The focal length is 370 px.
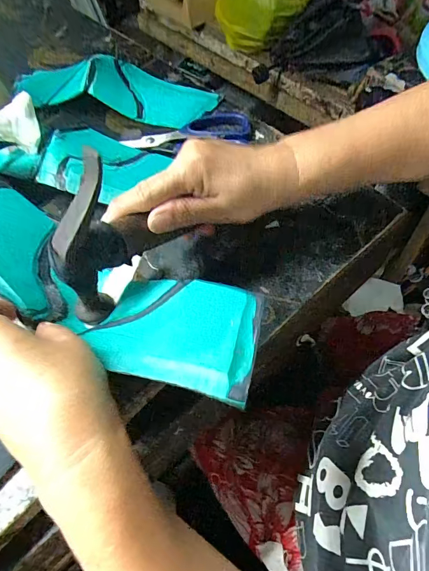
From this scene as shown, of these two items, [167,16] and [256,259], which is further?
[167,16]

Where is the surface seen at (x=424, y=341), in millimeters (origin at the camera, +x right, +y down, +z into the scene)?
(196, 53, 324)

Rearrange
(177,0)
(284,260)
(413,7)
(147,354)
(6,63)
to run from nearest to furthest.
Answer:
(147,354)
(284,260)
(6,63)
(177,0)
(413,7)

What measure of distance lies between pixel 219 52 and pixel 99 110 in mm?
875

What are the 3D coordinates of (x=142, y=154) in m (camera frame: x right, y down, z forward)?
(-0.075, -0.136, 0.421)

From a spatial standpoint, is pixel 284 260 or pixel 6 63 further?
pixel 6 63

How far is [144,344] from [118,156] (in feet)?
0.859

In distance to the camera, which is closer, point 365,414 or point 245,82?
point 365,414

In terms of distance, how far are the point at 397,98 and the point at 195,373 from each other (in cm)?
26.1

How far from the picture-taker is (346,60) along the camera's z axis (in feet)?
2.777

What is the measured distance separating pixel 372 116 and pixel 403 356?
0.208 m

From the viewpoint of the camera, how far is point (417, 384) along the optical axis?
295 mm

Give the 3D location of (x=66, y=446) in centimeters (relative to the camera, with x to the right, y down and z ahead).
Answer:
(-7.0, 7.7, 17.1)

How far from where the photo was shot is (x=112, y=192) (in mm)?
393

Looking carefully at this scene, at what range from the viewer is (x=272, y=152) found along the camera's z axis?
11.69 inches

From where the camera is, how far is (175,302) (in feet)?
0.803

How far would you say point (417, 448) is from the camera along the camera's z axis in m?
0.242

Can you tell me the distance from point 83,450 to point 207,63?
1348 mm

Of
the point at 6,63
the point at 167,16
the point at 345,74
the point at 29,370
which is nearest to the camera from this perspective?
the point at 29,370

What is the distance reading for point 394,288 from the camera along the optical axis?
0.998 meters

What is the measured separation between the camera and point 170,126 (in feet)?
1.507

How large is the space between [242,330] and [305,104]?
0.951 m

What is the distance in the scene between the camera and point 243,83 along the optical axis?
1137 mm
